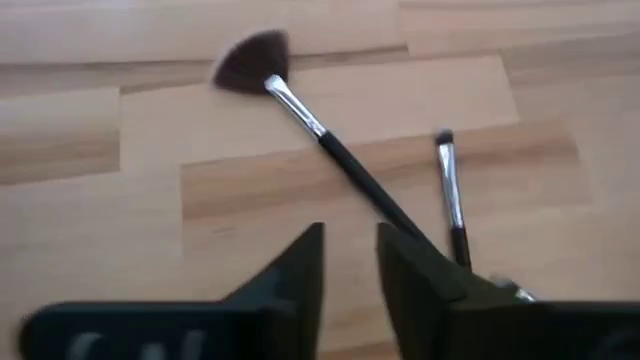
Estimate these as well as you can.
Operator: A scanner reads this picture one horizontal line at a time, beginning with the top line. Which of the fan brush seen at x=251, y=60 or the thin brush seen at x=450, y=190 does it reach first?
Robot: the fan brush
Operator: On a round trip from its current spot to the fan brush seen at x=251, y=60 and back, does the gripper's return leg head left in the camera view?
Robot: no
Operator: Project the centers of the fan brush seen at x=251, y=60 and the thin brush seen at x=450, y=190 onto the image's horizontal axis. Which end of the resulting interval, left or right, comes from the thin brush seen at x=450, y=190?
Robot: right
